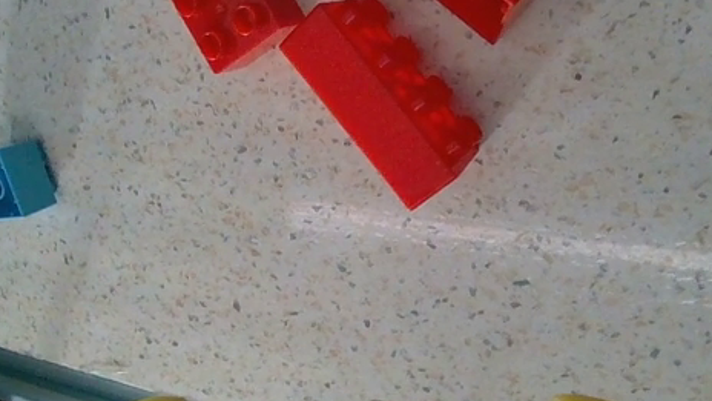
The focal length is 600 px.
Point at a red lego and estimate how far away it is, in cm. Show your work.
Position in the image: (395, 97)
Edge pixels: (316, 8), (454, 179)
Apparent size = √((454 - 316)² + (179 - 8)²) = 220 px
True size ≈ 6.2 cm
Depth = focal length × true size / apparent size = 600 × 6.2 / 220 = 16.9 cm
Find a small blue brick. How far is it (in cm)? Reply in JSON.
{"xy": [3, 178], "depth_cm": 26.5}
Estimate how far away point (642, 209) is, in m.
0.184
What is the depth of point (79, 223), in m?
0.286
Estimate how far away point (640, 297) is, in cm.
19.4
